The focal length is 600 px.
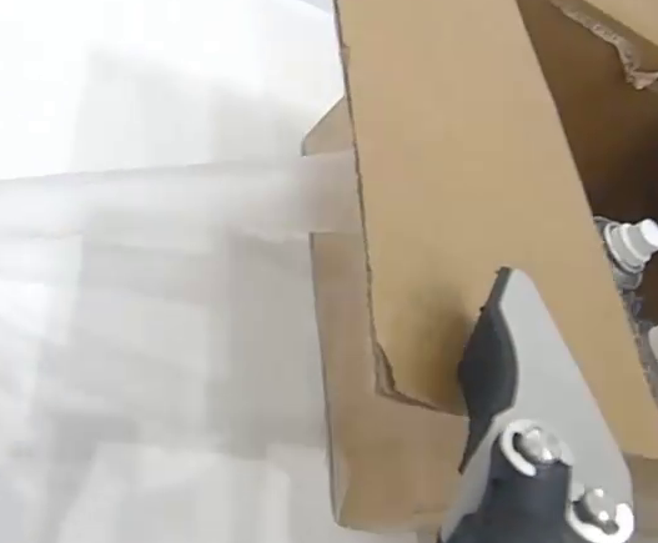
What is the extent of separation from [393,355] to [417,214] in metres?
0.042

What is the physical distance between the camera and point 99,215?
29.1cm

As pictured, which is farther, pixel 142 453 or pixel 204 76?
pixel 204 76

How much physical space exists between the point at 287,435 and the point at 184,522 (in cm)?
7.0

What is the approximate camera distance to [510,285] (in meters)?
0.123

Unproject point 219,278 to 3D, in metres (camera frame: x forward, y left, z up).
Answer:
(0.320, 0.058, -0.004)

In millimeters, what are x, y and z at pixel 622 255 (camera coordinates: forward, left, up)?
(355, -154, 9)

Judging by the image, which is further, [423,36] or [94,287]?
[94,287]

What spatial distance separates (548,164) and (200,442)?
184 millimetres

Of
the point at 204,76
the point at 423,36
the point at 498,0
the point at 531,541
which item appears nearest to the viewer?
the point at 531,541

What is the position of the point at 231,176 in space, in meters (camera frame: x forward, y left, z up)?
(0.338, 0.054, 0.055)

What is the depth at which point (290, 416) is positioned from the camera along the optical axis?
0.312 metres

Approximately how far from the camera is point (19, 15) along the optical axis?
30.8cm

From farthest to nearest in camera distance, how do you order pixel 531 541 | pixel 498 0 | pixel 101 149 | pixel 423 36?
1. pixel 101 149
2. pixel 498 0
3. pixel 423 36
4. pixel 531 541

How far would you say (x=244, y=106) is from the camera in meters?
0.387

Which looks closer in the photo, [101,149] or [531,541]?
[531,541]

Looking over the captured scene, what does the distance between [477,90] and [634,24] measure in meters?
0.190

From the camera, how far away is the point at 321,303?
1.141ft

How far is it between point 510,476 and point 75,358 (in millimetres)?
215

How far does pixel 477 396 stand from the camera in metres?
0.113

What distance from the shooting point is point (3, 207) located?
259 millimetres

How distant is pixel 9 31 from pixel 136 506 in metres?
0.261

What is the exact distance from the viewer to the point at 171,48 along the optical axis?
1.211 feet
